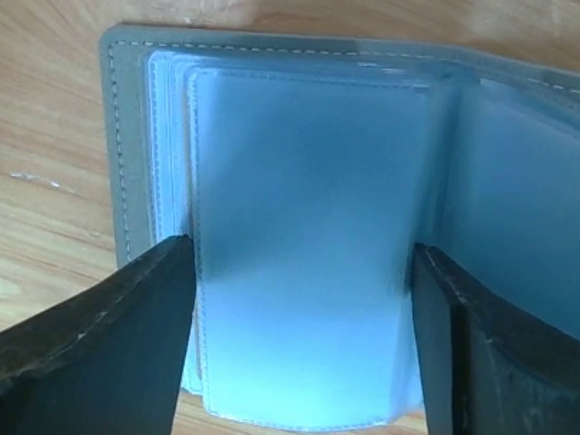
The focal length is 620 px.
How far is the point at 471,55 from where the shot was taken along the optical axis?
134 mm

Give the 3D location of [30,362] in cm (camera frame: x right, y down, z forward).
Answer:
(-3.3, 1.9, 8.3)

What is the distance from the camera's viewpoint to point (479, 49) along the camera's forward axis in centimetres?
13.3

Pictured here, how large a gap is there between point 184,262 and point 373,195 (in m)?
0.044

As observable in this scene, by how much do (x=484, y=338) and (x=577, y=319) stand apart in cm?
4.1

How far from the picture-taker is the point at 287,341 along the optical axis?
149 mm

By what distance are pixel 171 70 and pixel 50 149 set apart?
45 millimetres

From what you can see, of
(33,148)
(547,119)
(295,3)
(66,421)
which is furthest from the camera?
(33,148)

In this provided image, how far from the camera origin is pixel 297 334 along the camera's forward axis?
148mm

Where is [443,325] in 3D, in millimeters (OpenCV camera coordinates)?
(26, 18, 103)

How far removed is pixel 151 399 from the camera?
0.371 ft

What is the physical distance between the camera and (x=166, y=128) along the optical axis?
137mm

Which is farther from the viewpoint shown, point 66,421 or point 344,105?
point 344,105

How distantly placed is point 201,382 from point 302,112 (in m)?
0.077

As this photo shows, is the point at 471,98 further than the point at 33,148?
No

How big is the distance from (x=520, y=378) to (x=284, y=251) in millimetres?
79

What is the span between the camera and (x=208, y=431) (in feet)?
0.642

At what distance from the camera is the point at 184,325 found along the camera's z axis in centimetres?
13.7

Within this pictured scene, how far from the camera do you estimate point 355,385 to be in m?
0.153

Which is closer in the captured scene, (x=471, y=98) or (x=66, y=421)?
(x=66, y=421)

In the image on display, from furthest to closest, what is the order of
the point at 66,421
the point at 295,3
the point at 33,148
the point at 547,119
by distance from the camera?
the point at 33,148 → the point at 295,3 → the point at 547,119 → the point at 66,421

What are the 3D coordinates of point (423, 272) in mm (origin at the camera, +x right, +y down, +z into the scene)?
(28, 11, 127)

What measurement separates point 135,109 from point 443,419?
9.6 cm
